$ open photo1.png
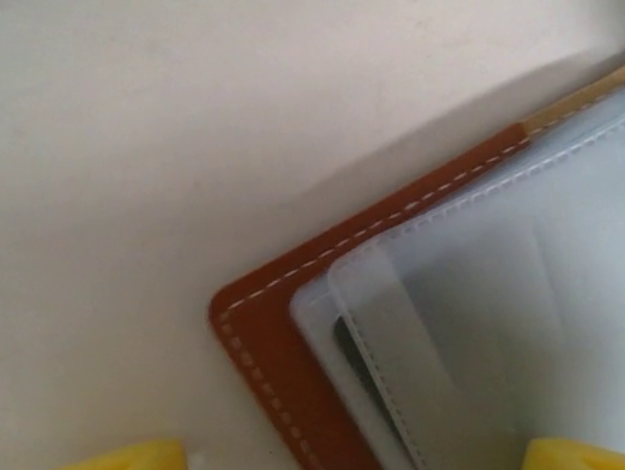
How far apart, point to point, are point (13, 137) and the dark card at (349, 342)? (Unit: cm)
5.9 cm.
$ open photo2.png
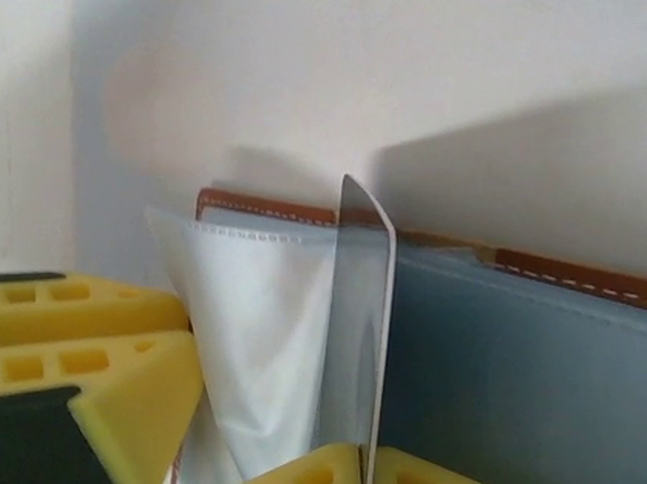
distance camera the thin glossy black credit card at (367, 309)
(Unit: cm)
9.6 cm.
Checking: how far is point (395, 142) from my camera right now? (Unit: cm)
11.3 cm.
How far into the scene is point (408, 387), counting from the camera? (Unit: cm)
10.2 cm.
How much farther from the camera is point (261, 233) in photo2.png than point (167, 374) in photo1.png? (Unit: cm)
2.6 cm.
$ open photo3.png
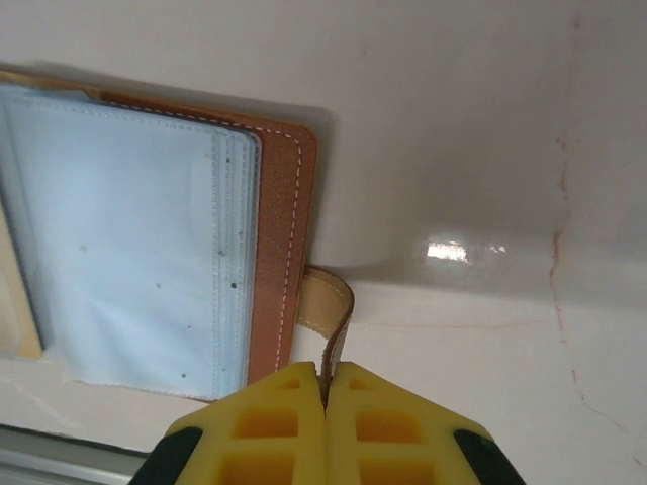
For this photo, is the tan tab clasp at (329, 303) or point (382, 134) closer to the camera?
Point (382, 134).
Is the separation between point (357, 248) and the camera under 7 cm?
Nope.
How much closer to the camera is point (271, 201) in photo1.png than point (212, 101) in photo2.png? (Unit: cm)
8.2 cm.
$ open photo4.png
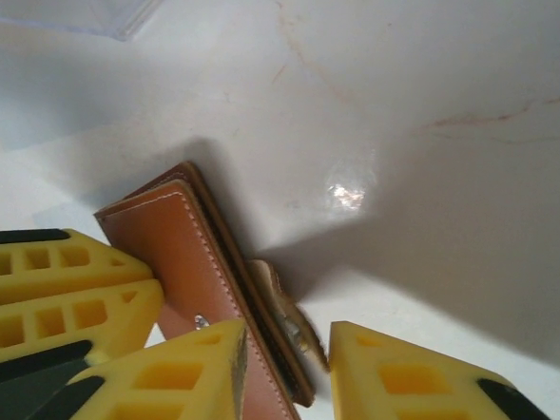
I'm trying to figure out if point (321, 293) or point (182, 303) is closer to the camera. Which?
Point (321, 293).
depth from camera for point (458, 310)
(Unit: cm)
9.1 cm.
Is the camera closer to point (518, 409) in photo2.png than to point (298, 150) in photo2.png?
Yep.
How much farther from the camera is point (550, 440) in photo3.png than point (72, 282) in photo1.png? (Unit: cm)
4.3 cm.
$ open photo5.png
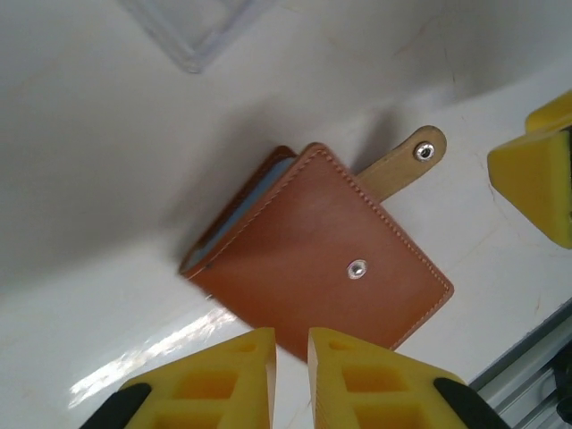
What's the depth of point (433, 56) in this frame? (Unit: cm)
19.4 cm.
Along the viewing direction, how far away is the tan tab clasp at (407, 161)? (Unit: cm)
16.8 cm.
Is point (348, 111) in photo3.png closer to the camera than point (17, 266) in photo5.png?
Yep.
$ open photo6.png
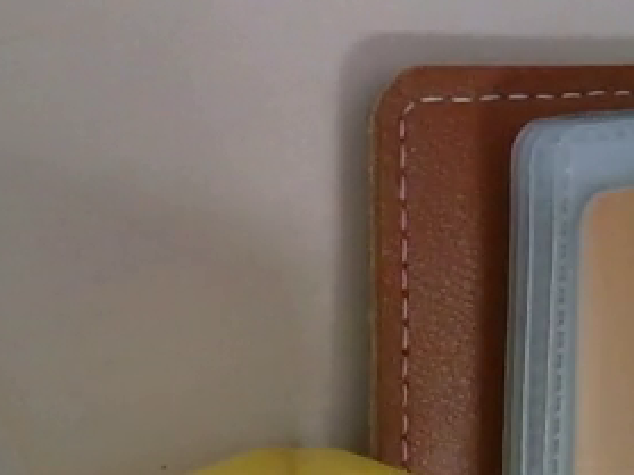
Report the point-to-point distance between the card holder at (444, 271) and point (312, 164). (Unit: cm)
1.6 cm.
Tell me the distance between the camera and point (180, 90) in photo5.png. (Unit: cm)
14.5 cm.
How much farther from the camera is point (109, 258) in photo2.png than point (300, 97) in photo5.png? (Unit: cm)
7.3 cm.
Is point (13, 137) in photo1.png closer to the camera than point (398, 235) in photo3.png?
Yep.
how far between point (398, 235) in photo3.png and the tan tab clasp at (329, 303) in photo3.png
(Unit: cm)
3.0 cm.
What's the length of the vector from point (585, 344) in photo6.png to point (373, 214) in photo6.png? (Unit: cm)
2.2 cm.
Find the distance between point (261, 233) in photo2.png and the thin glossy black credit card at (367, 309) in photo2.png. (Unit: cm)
3.1 cm.
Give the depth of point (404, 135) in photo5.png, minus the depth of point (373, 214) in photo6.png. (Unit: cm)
10.8 cm.
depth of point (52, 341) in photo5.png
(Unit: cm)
13.6 cm.
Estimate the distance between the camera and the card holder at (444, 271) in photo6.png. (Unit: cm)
8.4 cm.
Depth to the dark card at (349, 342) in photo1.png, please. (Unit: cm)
9.0 cm.
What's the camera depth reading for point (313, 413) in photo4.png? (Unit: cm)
15.3 cm.
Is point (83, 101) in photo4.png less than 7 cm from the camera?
Nope.
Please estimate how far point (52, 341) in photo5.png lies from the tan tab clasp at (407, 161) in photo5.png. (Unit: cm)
17.0 cm.
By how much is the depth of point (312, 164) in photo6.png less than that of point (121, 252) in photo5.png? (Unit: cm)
6.0 cm.
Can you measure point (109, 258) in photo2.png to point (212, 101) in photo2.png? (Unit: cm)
9.7 cm.
